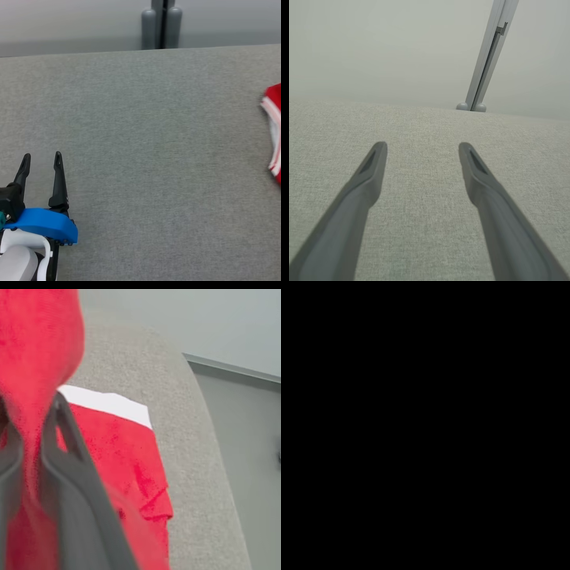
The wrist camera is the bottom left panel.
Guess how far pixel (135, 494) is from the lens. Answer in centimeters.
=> 26.1 centimeters.
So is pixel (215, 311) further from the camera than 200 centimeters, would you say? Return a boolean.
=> False
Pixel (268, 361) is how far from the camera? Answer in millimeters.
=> 869 millimeters.
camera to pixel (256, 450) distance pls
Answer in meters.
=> 0.749 meters.
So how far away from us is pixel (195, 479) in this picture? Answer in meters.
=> 0.334 meters.
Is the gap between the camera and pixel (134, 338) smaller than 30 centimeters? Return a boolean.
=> False
